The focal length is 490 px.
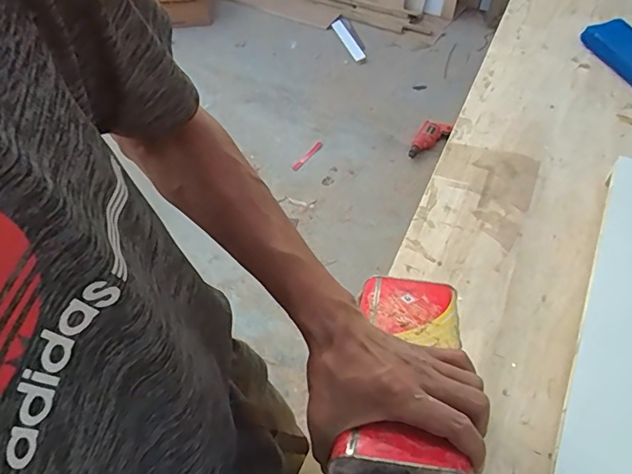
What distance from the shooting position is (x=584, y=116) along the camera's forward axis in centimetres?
93.8

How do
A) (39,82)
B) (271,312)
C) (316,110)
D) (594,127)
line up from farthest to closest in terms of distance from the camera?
(316,110) → (271,312) → (594,127) → (39,82)

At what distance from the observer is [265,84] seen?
235.9cm

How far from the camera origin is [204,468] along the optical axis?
0.340 meters

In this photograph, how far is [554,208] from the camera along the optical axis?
0.795 meters

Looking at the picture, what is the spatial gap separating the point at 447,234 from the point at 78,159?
2.054ft

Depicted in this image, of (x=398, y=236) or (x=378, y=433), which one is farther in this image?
(x=398, y=236)

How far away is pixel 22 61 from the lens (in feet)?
0.699

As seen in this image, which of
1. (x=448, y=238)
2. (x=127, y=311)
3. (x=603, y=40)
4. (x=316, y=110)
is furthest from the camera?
(x=316, y=110)

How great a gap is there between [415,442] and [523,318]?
1.271 feet

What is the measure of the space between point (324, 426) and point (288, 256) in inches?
5.27

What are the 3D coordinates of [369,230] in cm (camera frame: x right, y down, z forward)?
(20.2, -2.5, 181.2)

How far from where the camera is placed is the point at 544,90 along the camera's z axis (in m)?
1.024

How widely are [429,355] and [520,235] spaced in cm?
45.3

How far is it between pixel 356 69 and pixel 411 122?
514mm

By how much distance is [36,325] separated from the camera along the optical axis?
0.218m

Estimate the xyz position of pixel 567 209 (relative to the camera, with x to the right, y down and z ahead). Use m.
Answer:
(0.419, -0.045, 0.790)

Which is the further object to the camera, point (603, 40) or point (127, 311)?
point (603, 40)

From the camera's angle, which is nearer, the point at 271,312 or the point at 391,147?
the point at 271,312

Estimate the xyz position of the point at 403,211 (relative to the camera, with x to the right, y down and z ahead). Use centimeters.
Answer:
(32.9, -9.6, 181.5)

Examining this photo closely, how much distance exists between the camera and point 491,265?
28.95 inches

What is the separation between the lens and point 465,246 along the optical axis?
0.760 m

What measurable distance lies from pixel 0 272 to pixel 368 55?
2.374 meters
